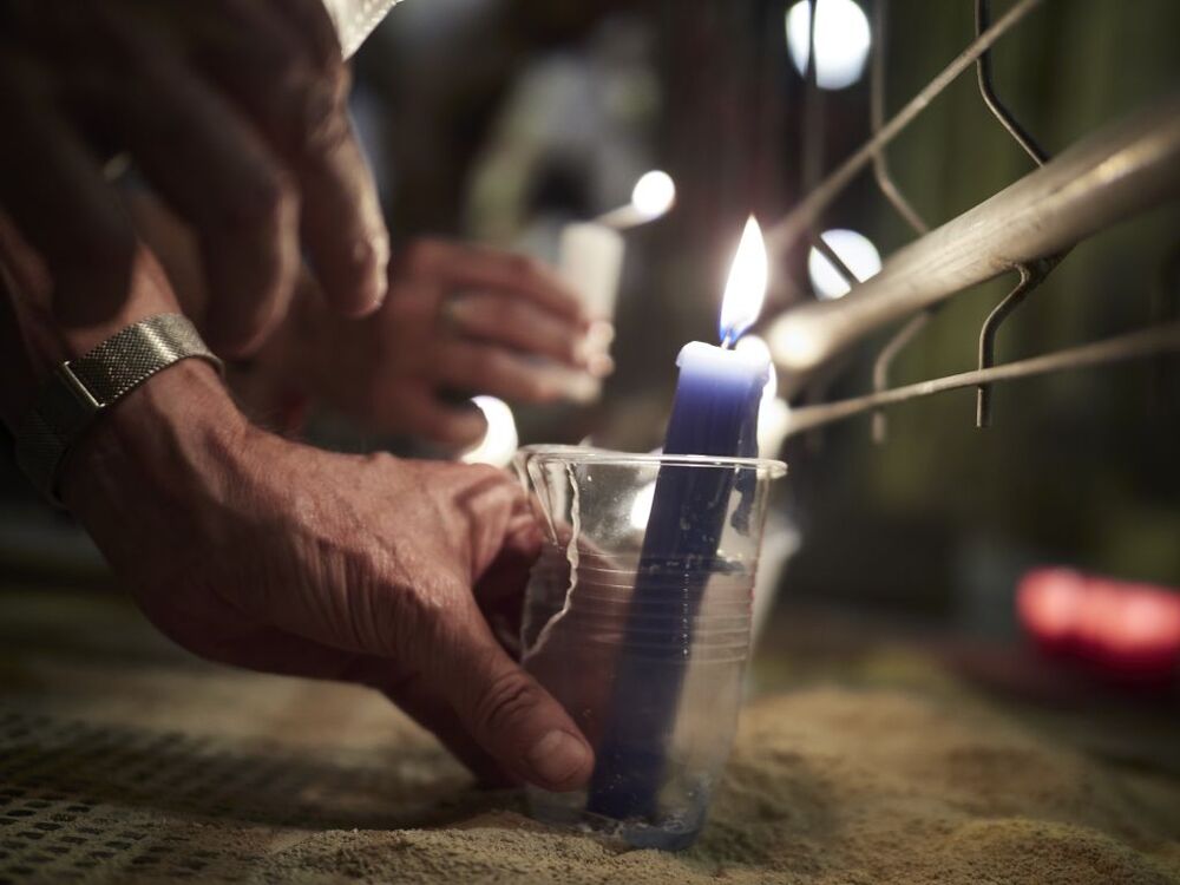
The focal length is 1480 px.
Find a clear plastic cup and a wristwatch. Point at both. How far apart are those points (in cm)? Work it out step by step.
Clear plastic cup: at (644, 627), depth ~ 36.7 cm
Wristwatch: at (98, 389), depth ~ 39.6 cm
Offset in the image plane ~ 15.7 cm
Depth offset = 39.6 - 36.7 = 2.9 cm
Straight-line distance = sqrt(offset in the image plane**2 + depth offset**2) = sqrt(15.7**2 + 2.9**2) = 16.0 cm
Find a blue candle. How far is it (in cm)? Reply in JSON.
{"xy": [676, 564], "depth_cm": 36.5}
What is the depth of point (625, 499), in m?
0.374
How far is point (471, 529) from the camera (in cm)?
40.0
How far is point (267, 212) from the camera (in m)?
0.431
